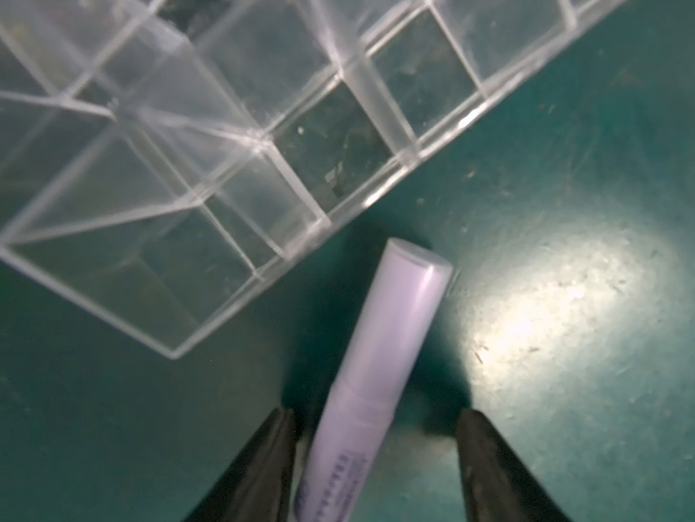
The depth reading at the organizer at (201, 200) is 8.4 centimeters.
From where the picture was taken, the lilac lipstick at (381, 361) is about 7.4 centimeters away.
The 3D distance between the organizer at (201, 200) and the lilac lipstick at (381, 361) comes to 5.7 centimeters.
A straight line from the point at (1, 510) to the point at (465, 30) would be 18.7 centimeters long.
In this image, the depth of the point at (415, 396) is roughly 9.4 centimeters.
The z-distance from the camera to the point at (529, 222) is 7.9 centimeters.
